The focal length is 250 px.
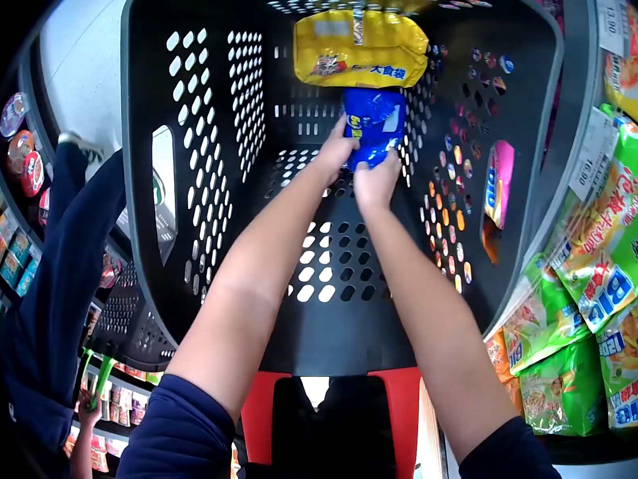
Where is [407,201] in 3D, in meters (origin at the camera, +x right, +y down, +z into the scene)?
(0.181, -0.080, 0.478)

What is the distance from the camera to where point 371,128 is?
0.428 m

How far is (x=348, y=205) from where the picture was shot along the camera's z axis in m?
0.474

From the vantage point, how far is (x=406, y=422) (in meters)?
0.251

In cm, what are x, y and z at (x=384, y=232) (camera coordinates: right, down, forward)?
(9.2, -1.0, 33.5)

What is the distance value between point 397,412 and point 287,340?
0.618 ft

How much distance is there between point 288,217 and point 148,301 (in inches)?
7.22

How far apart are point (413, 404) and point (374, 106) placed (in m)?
0.478

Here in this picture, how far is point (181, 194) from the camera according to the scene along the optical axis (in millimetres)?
244

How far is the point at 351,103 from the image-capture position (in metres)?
0.403

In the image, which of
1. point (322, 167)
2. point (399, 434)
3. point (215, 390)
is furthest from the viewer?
point (322, 167)

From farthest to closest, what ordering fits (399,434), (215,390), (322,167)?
(322,167) > (399,434) > (215,390)

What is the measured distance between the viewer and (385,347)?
1.041ft

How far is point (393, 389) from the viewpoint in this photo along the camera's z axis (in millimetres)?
281

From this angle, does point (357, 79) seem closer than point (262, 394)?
No

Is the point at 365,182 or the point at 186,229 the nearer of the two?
the point at 186,229

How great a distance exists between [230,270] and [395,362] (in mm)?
255

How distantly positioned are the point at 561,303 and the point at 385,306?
0.877 feet

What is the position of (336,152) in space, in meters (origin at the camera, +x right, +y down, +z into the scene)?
(0.026, -0.142, 0.381)

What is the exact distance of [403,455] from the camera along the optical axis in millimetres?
227

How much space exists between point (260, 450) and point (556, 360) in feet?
1.436

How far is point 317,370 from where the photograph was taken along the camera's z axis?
0.990 ft
